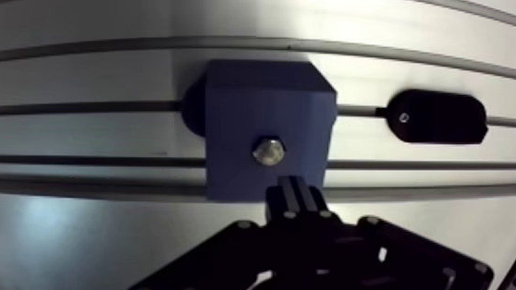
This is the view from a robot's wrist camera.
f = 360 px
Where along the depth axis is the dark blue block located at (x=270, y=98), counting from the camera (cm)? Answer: 19.4
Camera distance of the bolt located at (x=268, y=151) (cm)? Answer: 20.6
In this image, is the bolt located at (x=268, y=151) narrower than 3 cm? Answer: yes
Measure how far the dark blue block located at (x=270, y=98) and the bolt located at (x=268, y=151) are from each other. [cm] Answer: 3.2
